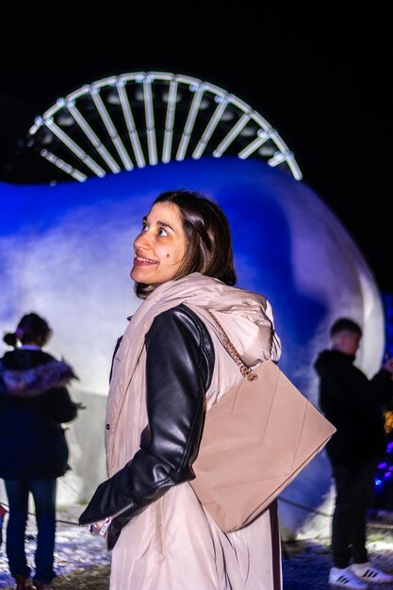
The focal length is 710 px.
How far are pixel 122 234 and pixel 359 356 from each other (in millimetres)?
2170

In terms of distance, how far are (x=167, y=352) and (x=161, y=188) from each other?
4.62m

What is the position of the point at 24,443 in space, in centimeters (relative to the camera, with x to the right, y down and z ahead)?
(-100, 86, 413)

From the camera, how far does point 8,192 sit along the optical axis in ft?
20.5

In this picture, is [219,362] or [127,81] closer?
[219,362]

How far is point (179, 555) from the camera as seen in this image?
4.67 feet

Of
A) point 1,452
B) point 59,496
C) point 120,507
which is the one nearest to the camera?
point 120,507

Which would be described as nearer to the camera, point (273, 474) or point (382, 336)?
point (273, 474)

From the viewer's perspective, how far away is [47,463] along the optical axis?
4.14 metres

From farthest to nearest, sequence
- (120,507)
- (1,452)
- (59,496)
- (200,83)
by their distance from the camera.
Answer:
(200,83) > (59,496) > (1,452) > (120,507)

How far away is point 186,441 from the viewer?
1.40 m

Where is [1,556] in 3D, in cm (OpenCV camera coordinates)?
(-131, 176, 478)

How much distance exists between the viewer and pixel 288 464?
1.46 metres

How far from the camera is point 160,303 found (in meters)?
1.54

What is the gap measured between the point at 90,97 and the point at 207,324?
1086cm

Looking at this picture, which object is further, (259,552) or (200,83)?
(200,83)

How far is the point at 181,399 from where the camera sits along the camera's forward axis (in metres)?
1.42

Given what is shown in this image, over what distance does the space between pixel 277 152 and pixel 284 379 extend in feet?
34.7

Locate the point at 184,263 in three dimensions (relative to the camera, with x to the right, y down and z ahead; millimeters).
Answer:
(-30, -77, 1725)

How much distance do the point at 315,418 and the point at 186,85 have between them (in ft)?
35.9

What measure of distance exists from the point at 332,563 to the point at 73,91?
8.36 meters

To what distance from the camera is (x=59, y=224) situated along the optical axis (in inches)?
233

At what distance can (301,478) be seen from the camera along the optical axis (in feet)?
17.9
